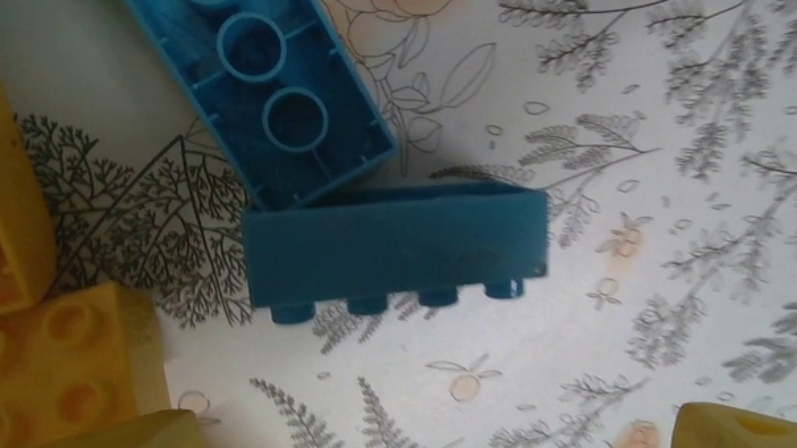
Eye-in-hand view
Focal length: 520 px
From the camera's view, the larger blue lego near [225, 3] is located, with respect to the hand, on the left.
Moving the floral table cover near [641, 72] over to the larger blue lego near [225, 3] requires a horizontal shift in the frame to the left.
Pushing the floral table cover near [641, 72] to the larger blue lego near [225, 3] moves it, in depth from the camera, closer
